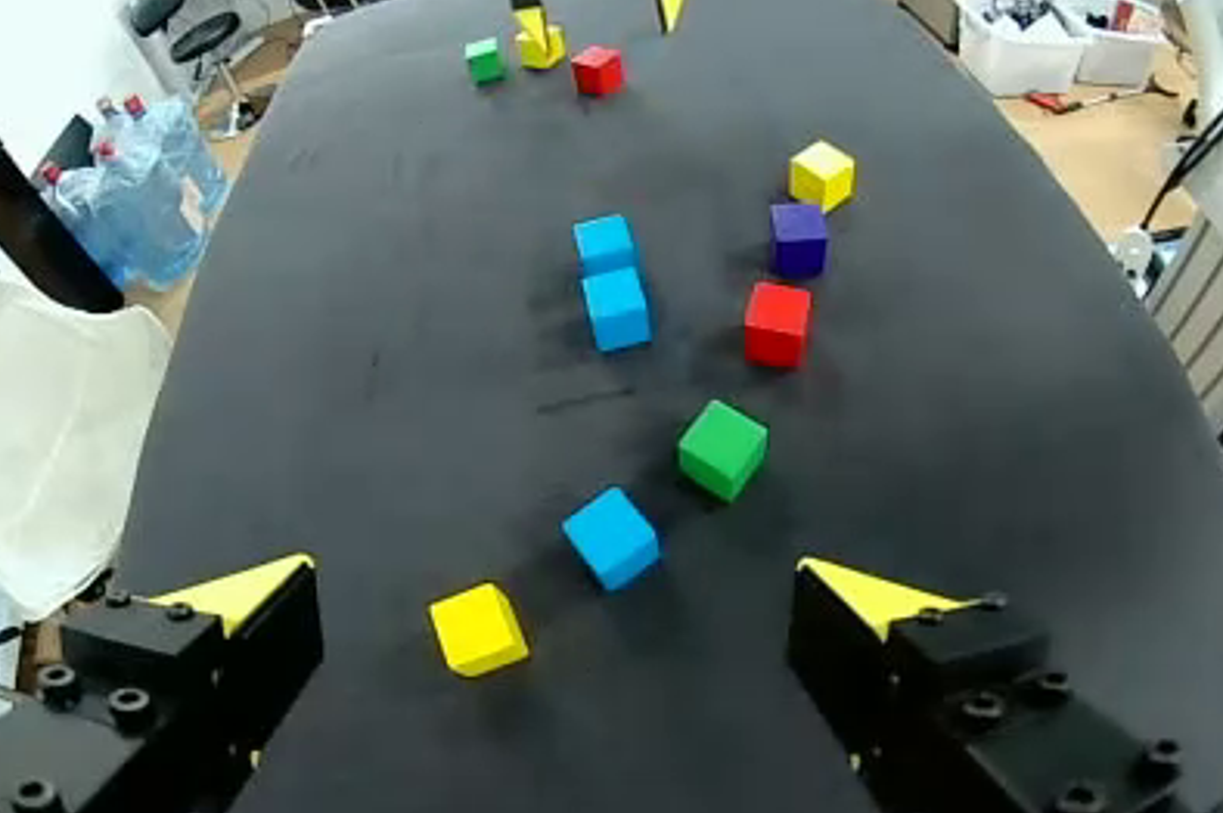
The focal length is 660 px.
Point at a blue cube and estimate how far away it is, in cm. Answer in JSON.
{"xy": [613, 538], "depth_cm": 26.6}
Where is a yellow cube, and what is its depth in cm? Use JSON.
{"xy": [482, 631], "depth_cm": 25.1}
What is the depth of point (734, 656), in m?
0.249
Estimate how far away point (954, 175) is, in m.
0.391
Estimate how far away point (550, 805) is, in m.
0.222
